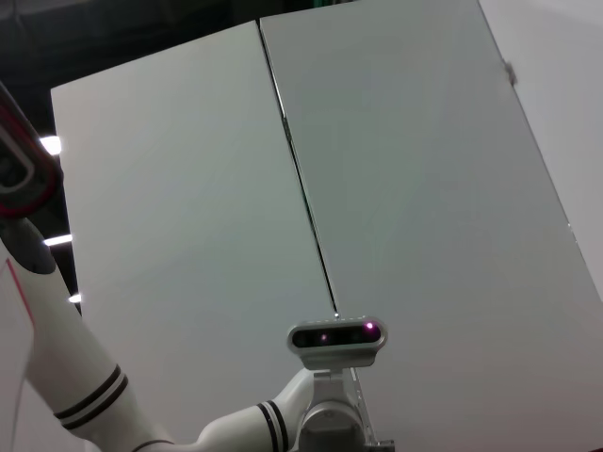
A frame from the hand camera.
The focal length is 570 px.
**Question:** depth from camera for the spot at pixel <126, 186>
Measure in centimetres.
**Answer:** 96.5 centimetres

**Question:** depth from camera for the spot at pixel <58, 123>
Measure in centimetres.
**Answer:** 102.4 centimetres

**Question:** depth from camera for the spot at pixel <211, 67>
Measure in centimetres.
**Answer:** 103.0 centimetres

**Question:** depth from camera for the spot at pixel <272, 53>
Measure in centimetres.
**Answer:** 102.9 centimetres

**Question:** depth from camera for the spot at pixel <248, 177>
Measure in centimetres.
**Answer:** 96.0 centimetres

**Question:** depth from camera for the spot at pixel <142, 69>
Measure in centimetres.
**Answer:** 104.4 centimetres

